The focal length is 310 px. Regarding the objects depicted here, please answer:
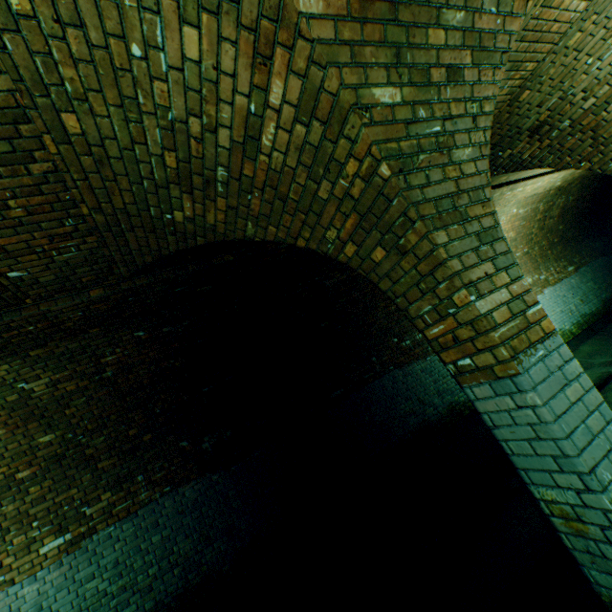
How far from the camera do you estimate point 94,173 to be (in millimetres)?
2264

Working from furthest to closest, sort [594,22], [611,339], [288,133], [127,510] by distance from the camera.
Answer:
[611,339]
[127,510]
[594,22]
[288,133]

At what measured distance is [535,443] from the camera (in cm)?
174

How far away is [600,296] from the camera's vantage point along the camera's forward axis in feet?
34.4

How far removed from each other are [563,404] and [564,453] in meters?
0.25

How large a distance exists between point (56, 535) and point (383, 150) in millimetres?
6519

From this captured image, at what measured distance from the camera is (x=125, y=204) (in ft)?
8.47

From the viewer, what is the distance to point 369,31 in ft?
5.08

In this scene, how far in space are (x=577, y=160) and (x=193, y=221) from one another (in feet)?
18.5

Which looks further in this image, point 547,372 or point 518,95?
point 518,95

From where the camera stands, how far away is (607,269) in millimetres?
11273

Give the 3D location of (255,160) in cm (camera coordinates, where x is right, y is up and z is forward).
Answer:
(-34, 100, 210)

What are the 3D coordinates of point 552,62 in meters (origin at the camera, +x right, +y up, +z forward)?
(2.91, 2.88, 3.62)

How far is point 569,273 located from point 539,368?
38.7 feet

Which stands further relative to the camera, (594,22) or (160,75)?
(594,22)

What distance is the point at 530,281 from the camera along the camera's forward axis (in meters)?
9.73

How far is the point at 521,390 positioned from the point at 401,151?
1507 mm

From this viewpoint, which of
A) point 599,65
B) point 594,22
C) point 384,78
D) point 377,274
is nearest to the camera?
point 384,78

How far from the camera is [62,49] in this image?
1.58m

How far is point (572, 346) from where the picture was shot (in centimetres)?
896

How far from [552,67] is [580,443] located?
4415 millimetres

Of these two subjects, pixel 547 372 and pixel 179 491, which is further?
pixel 179 491

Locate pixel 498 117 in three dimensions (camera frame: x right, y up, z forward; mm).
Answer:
(2642, 2589, 4195)
